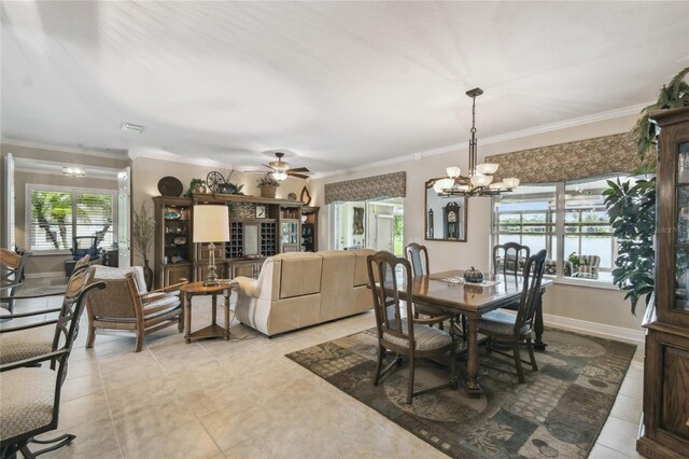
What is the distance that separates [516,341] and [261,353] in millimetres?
2354

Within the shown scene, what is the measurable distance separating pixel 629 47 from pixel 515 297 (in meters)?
2.14

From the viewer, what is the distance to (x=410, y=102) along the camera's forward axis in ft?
11.4

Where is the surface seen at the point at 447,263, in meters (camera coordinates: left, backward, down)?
(-1.75, -5.26, 0.58)

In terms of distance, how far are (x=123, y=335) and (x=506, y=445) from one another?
146 inches

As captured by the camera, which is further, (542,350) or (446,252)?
(446,252)

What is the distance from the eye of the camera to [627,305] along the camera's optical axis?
143 inches

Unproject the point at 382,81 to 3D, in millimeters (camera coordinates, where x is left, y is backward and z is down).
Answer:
(-368, -2979, -1425)

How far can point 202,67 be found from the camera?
2.72 metres

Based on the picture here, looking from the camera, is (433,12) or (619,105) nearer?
(433,12)

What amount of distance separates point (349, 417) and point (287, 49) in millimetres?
2766

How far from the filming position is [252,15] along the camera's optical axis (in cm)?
206

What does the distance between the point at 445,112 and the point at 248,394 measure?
3.60 metres

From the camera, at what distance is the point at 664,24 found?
2125 millimetres

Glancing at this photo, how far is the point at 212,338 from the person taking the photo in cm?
350

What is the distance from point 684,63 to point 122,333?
5.78 m

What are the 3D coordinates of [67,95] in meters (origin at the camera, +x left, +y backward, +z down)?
(2.96, -3.31, -1.43)

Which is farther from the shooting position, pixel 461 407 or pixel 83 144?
pixel 83 144

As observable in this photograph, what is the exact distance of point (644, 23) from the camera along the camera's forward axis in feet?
6.95

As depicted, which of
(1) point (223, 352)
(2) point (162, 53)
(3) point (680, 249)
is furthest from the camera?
(1) point (223, 352)

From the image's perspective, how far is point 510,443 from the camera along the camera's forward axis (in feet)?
6.09

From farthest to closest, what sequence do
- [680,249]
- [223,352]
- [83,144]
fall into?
[83,144], [223,352], [680,249]

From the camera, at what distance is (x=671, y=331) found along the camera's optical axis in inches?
64.6
